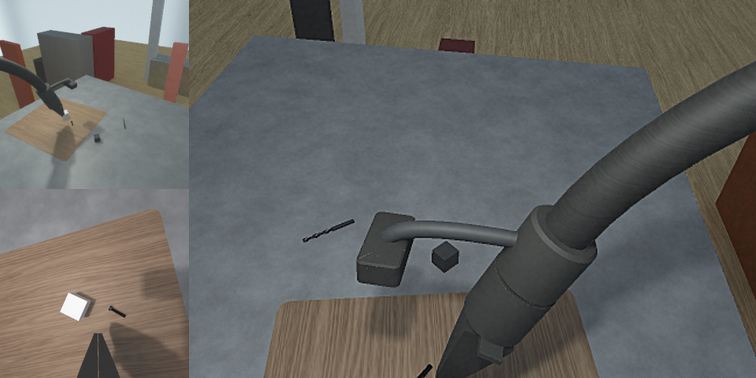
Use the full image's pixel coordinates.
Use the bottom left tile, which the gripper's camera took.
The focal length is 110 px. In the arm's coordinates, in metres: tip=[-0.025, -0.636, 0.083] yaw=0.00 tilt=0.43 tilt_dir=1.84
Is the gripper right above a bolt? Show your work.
Bolt: pixel (116, 311)
Going straight down, the gripper lands at: (101, 326)
Error right in the image ≈ 0.028 m
Error up in the image ≈ 0.027 m
Image right, in the arm's axes = (cos(yaw), sin(yaw)) = (cos(0.00), sin(0.00)) = (1.000, 0.000)
Image up, in the arm's axes = (-sin(yaw), cos(yaw)) = (0.000, 1.000)
Move = error right · image right + error up · image up = 0.028 · (1.000, 0.000) + 0.027 · (0.000, 1.000) = (0.028, 0.027) m
Target = tip + move = (-0.025, -0.636) + (0.028, 0.027) = (0.003, -0.609) m
Distance to move = √(0.028² + 0.027²) = 0.039 m
Lined up (within 0.02 m)? 0.039 ≥ 0.02, so no
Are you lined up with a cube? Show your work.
Cube: pixel (75, 306)
Going straight down, the gripper lands at: (101, 326)
Error right in the image ≈ -0.038 m
Error up in the image ≈ 0.040 m
Image right, in the arm's axes = (cos(yaw), sin(yaw)) = (cos(0.00), sin(0.00)) = (1.000, 0.000)
Image up, in the arm's axes = (-sin(yaw), cos(yaw)) = (0.000, 1.000)
Move = error right · image right + error up · image up = -0.038 · (1.000, 0.000) + 0.040 · (0.000, 1.000) = (-0.038, 0.040) m
Target = tip + move = (-0.025, -0.636) + (-0.038, 0.040) = (-0.063, -0.596) m
Distance to move = √((-0.038)² + 0.040²) = 0.055 m
Lined up (within 0.02 m)? 0.055 ≥ 0.02, so no
